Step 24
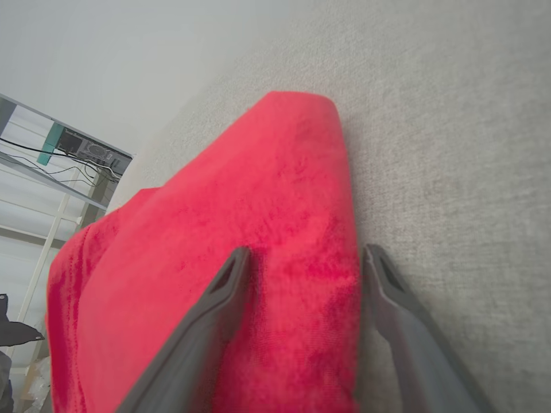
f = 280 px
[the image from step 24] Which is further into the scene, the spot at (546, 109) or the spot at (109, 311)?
The spot at (109, 311)

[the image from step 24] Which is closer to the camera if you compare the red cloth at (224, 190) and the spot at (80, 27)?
The red cloth at (224, 190)

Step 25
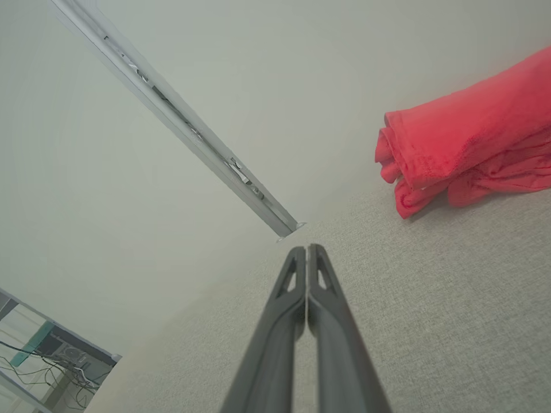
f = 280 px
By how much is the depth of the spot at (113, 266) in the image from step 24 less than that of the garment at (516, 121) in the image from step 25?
2.9 cm

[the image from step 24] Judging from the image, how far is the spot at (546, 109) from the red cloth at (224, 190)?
12.2 cm

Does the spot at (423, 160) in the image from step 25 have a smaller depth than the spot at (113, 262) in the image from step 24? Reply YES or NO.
NO

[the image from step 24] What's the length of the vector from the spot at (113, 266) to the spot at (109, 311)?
2.6 cm

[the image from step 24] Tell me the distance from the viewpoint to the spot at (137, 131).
96.5 cm

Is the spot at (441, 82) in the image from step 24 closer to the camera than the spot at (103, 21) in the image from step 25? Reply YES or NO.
YES

